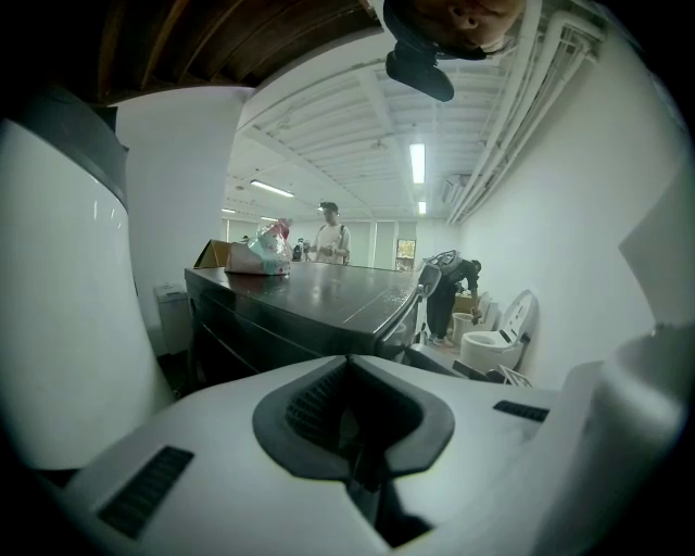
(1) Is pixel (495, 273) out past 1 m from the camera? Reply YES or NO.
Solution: YES
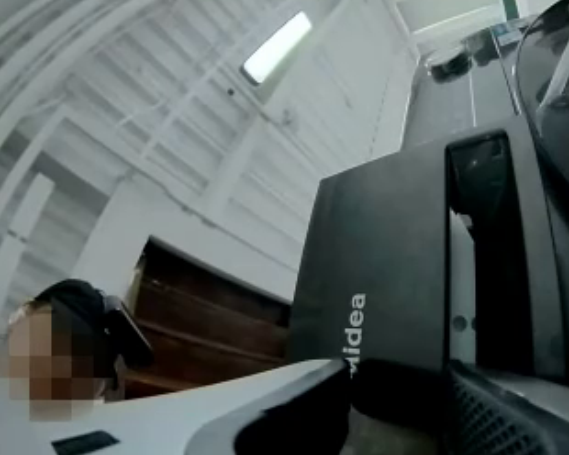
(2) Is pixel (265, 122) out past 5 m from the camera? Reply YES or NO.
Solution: NO
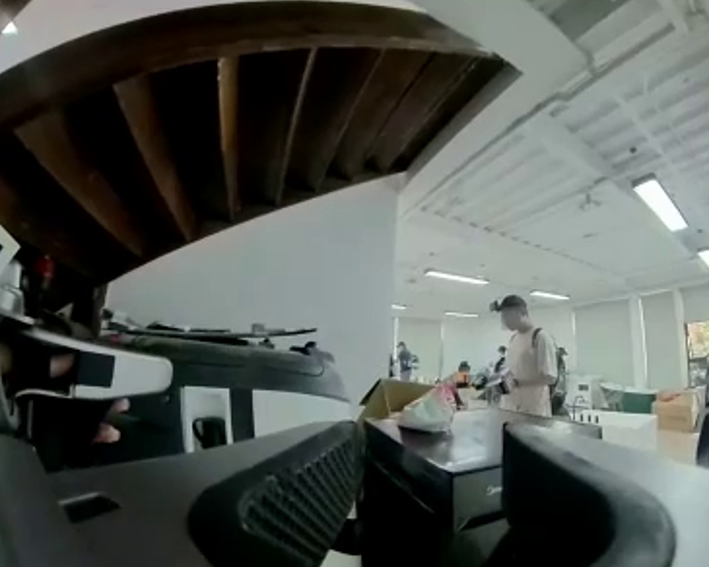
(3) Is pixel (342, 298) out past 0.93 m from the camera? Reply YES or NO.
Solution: YES
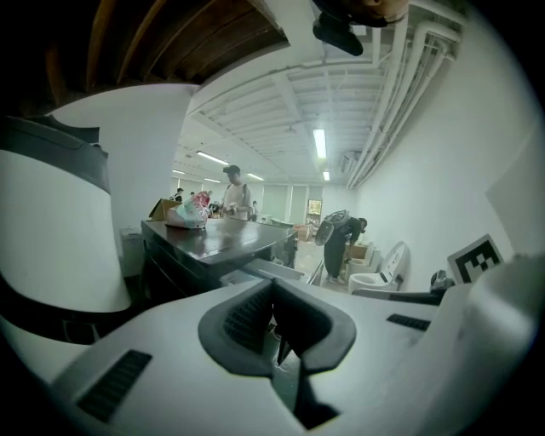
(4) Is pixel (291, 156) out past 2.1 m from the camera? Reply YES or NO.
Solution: YES
